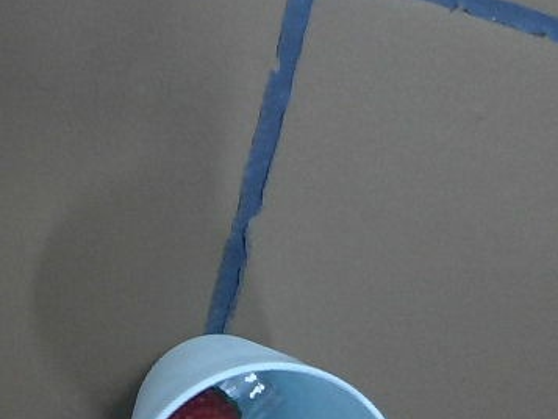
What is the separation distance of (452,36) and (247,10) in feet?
0.264

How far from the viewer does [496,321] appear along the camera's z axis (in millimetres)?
293

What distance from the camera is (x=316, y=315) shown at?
0.902ft

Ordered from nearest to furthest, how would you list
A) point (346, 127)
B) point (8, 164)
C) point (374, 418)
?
point (374, 418)
point (8, 164)
point (346, 127)

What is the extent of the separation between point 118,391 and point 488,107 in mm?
175

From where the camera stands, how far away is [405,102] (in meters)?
0.279

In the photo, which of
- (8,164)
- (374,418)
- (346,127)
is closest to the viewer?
(374,418)

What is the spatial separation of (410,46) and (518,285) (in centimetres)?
10.2

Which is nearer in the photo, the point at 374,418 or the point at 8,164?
the point at 374,418

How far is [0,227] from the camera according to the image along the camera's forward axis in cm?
24.6

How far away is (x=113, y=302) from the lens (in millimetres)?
257

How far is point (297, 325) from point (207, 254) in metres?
0.043

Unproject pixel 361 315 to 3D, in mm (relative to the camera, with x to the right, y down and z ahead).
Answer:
(31, 39, 279)

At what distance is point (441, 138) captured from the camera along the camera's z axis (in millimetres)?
284

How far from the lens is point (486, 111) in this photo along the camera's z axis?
288 millimetres

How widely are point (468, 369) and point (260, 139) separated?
0.392ft

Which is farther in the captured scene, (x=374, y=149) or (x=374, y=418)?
(x=374, y=149)

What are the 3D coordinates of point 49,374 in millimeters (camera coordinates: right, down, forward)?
(-80, 58, 253)

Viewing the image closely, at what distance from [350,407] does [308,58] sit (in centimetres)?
12.7

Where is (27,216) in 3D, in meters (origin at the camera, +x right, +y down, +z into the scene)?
(-0.088, 0.003, 0.248)

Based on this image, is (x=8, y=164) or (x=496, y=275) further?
(x=496, y=275)

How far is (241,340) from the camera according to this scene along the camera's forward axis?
0.253 metres

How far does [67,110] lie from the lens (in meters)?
0.250
